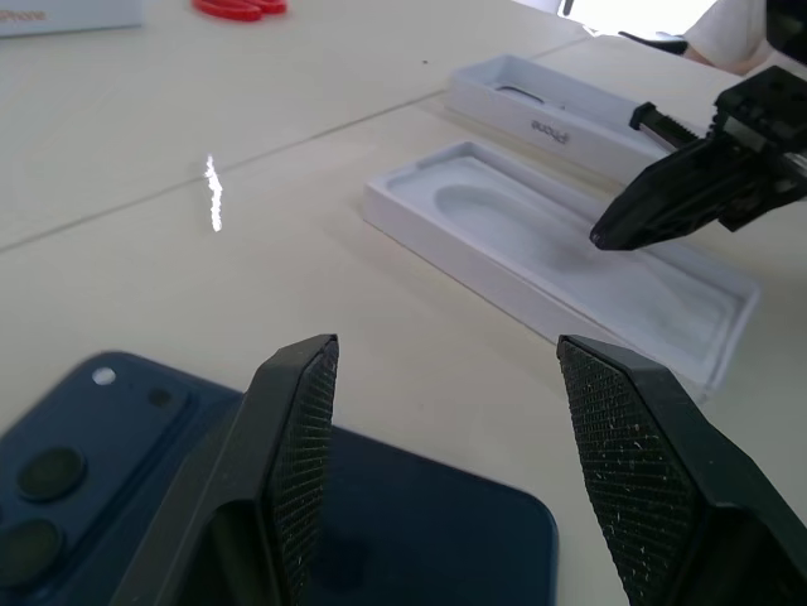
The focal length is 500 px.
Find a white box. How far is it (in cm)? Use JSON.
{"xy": [499, 226], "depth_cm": 27.1}
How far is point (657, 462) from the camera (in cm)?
6.6
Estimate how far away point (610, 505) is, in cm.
7.9
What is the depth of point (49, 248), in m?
0.212
